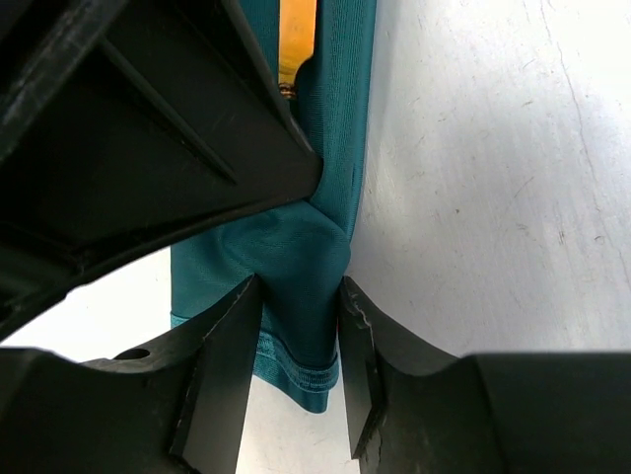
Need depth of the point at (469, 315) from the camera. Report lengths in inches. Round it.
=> 5 in
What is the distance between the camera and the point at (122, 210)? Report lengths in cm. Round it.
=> 8 cm
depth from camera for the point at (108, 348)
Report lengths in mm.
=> 222 mm
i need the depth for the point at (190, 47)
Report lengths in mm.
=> 76 mm
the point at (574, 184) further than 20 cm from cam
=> no
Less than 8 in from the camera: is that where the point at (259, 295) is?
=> yes
